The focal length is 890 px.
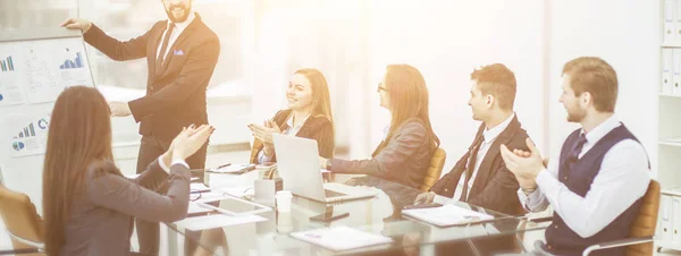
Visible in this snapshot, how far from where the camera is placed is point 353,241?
2797mm

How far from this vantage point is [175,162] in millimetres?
3029

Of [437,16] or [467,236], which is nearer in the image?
[467,236]

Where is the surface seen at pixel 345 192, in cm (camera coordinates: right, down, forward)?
(2, 27, 378)

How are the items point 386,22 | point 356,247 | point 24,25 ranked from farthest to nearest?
1. point 386,22
2. point 24,25
3. point 356,247

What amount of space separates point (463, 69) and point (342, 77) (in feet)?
4.10

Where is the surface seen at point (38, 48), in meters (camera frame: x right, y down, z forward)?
(-1.55, -0.41, 4.53)

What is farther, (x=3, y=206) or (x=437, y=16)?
(x=437, y=16)

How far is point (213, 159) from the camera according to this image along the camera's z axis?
21.4 feet

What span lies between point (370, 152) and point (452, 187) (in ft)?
10.9

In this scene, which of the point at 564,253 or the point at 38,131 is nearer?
the point at 564,253

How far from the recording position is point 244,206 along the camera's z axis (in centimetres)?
351

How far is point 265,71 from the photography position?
6.61 m

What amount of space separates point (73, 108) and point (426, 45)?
4180mm

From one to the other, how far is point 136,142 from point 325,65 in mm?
1660

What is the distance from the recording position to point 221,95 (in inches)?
254

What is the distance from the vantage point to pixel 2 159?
4500 mm

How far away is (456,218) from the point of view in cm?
313

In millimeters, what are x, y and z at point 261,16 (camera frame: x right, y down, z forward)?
(-587, -832, 6598)

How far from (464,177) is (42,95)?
86.4 inches

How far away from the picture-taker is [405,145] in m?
4.27

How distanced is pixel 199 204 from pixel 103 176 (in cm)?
81

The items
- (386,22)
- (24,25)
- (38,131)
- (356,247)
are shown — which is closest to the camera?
(356,247)
